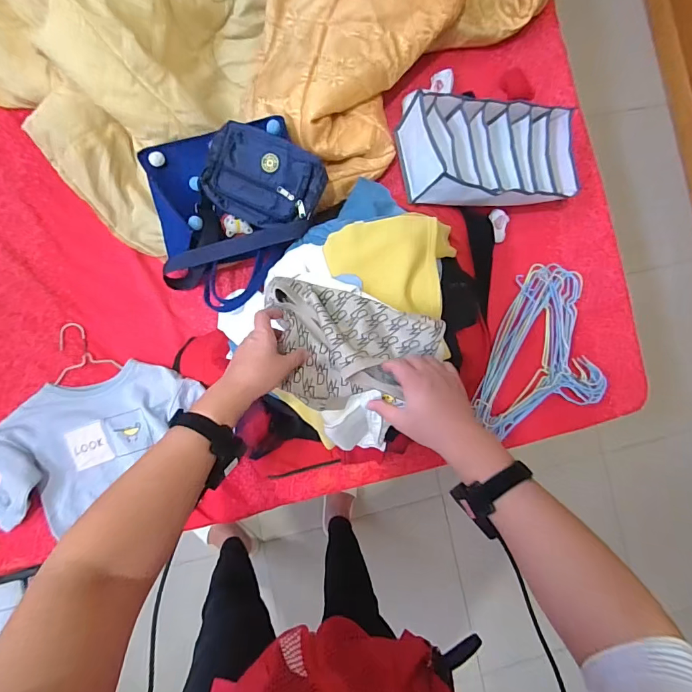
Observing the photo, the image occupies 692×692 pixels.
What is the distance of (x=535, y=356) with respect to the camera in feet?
3.08

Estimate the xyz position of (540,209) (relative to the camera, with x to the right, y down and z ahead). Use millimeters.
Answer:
(463, -326, 973)

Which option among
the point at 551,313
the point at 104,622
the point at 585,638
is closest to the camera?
the point at 104,622

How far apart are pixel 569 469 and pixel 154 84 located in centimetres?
172.2

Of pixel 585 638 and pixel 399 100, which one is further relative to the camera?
pixel 399 100

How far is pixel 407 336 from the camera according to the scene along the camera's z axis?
60.9cm

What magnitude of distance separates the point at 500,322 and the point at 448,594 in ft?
3.41

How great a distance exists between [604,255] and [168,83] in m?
1.02

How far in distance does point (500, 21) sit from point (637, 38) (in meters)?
0.93

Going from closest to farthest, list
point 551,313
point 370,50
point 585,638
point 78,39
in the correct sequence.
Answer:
point 585,638 < point 78,39 < point 370,50 < point 551,313

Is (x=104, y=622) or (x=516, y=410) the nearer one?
(x=104, y=622)

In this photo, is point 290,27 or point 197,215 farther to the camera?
point 290,27

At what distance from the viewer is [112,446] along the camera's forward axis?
2.696 feet

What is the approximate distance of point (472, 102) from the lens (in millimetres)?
804

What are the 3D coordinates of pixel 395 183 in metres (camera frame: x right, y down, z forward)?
(0.114, -0.372, 0.935)

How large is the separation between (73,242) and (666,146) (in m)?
2.08

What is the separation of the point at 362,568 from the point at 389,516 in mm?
343

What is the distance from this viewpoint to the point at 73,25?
0.70 m

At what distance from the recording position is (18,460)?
2.557ft

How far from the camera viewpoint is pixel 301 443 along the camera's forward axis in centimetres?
83.2

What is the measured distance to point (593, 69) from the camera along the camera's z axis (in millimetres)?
1540

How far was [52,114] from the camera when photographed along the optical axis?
0.77 meters

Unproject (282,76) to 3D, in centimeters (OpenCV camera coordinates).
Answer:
(-12.7, -54.1, 82.0)
